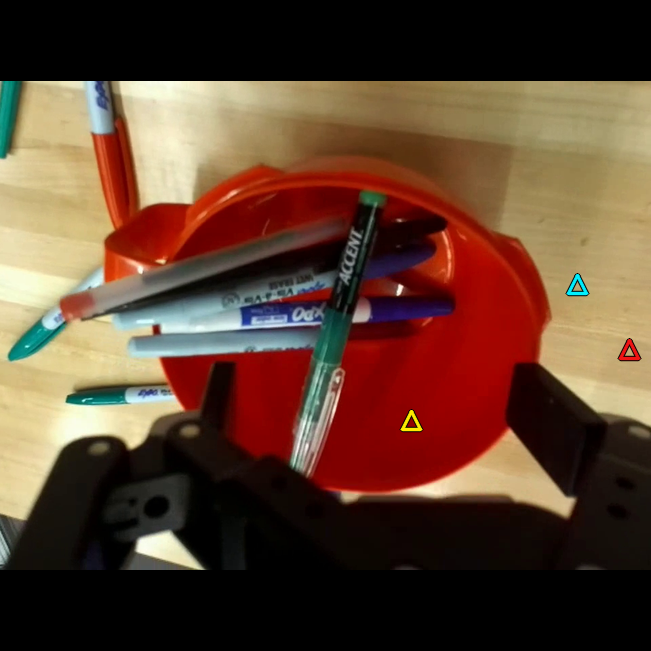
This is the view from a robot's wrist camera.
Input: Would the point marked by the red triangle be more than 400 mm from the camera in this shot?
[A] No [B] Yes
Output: [A]
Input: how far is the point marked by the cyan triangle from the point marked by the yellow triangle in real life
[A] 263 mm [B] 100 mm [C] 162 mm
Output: [B]
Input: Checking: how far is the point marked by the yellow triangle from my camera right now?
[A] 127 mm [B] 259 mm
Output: [B]
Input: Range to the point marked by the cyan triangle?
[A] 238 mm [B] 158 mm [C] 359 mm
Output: [A]
